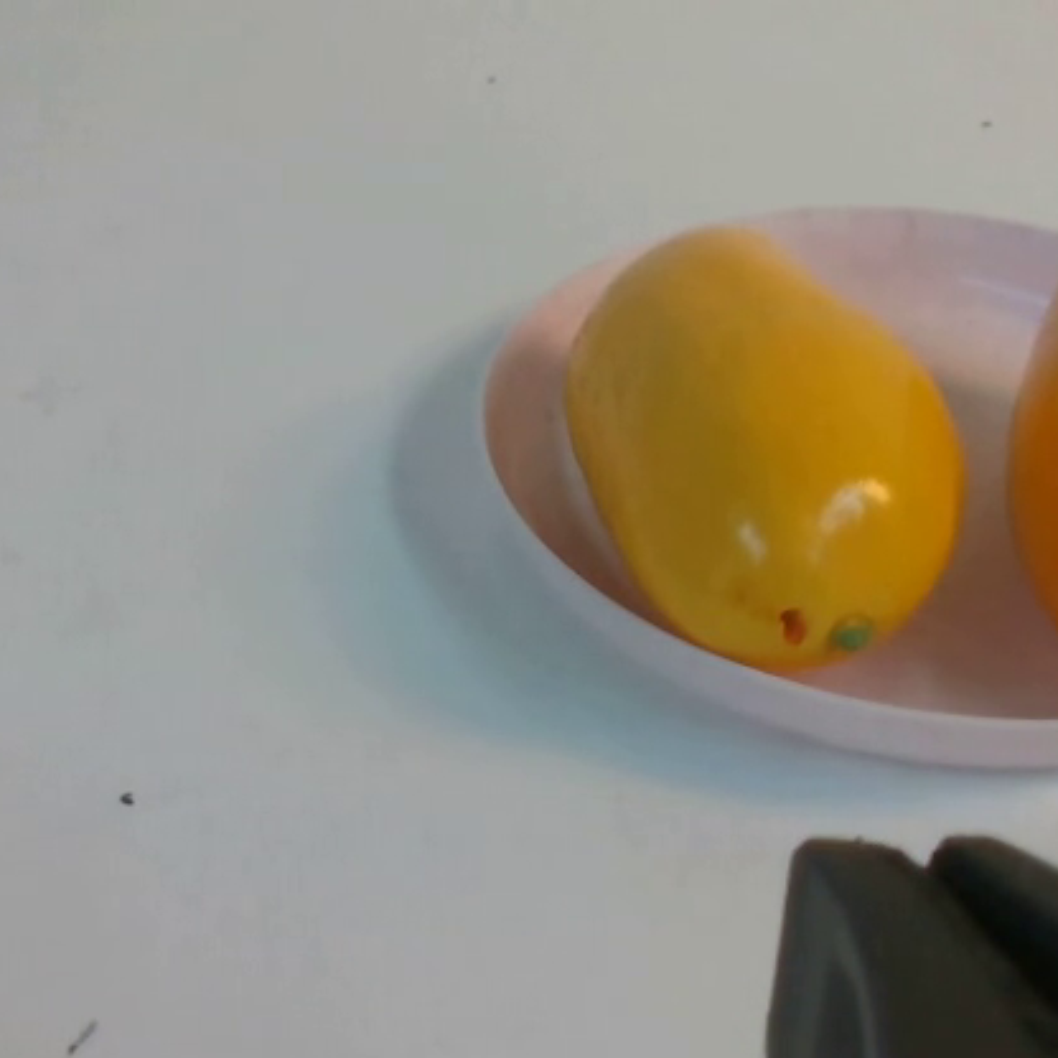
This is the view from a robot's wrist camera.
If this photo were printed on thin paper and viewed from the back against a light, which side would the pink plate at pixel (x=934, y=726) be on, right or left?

left

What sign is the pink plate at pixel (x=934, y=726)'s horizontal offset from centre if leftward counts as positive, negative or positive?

negative

